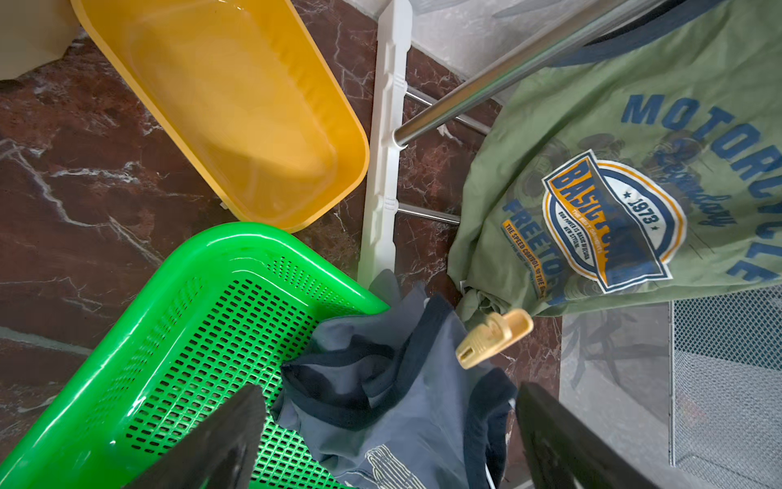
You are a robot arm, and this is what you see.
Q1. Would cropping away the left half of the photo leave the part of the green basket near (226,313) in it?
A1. No

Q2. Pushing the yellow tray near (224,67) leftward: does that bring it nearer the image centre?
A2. No

